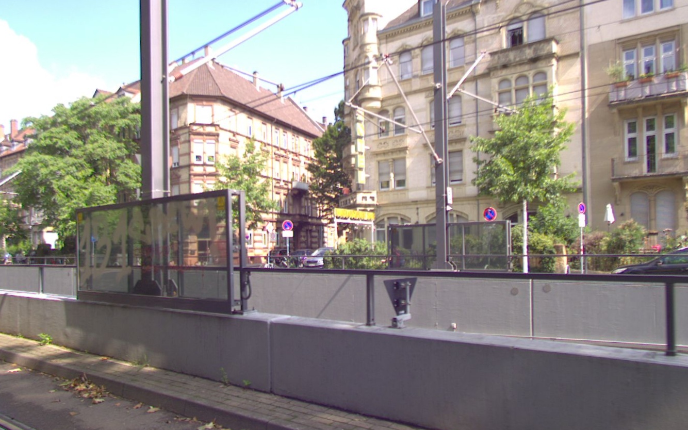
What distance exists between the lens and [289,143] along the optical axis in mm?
61280

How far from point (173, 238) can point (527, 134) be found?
1716 centimetres

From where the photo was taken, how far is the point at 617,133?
2751 cm

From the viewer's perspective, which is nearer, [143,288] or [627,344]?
[143,288]

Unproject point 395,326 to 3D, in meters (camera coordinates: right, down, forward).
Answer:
(1.27, 2.70, 12.79)

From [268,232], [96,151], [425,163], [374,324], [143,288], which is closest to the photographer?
[143,288]

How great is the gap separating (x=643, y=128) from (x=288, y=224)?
19.0m

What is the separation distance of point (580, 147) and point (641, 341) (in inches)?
808

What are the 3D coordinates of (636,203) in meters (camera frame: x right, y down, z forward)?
(14.76, -0.53, 27.14)

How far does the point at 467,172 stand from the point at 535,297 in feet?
71.3

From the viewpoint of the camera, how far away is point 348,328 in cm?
1331

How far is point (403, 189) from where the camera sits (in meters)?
34.7

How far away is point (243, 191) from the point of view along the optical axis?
16.3 ft

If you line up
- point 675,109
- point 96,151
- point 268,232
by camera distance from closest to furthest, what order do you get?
point 675,109 → point 268,232 → point 96,151

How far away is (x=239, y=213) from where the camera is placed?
4.92m

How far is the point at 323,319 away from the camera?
14.2 m

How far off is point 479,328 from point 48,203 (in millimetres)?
43804

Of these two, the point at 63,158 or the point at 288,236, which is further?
the point at 63,158

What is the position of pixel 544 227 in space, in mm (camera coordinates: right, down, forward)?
(10220, 659, 27098)

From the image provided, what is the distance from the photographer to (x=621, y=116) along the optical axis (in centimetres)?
2749

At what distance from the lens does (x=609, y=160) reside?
2764 centimetres

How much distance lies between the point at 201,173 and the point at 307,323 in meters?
35.4

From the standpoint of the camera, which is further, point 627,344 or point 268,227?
point 268,227
